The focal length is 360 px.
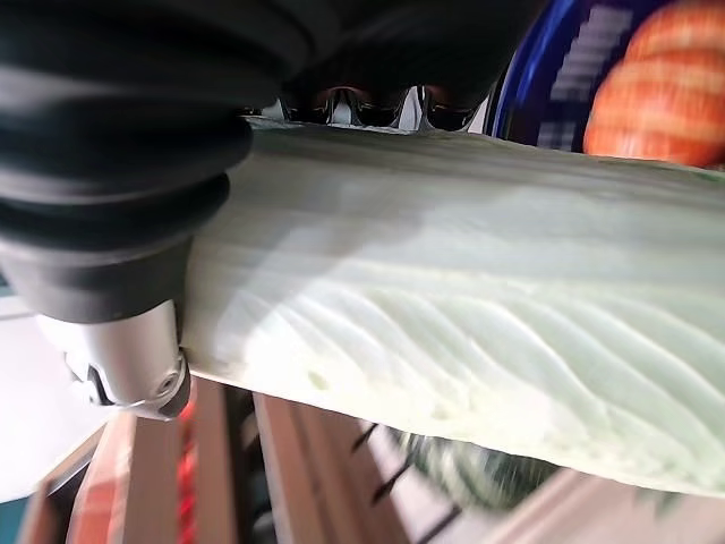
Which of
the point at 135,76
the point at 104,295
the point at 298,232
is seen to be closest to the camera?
the point at 135,76

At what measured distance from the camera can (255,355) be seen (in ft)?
0.279

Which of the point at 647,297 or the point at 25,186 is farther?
the point at 647,297

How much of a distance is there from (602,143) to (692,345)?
0.442 meters

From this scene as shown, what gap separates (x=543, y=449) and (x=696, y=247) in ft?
0.171

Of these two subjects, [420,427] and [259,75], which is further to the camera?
[420,427]

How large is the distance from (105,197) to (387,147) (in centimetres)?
6.5

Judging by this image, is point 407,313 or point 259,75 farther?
point 407,313

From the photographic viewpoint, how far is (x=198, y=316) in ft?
0.281

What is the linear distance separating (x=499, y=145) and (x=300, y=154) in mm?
50

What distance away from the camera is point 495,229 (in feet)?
0.249

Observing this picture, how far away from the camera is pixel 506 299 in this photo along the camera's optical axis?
2.93 inches

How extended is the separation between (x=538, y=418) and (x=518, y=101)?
0.474 m

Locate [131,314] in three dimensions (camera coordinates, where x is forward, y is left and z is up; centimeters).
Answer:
(6.6, 3.9, -0.5)

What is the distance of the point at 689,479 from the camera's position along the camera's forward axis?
0.258 feet

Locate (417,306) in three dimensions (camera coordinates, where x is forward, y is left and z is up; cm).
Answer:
(7.7, -1.6, -0.4)

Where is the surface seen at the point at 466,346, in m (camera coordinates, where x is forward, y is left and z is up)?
(0.077, -0.026, -0.012)

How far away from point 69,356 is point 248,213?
0.150 feet

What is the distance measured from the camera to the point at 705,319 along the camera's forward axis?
0.226 ft

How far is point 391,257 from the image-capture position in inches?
3.04

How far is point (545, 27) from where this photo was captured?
396 millimetres

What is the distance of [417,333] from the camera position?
7.7 cm

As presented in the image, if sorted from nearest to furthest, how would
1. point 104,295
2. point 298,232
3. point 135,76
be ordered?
point 135,76 < point 104,295 < point 298,232
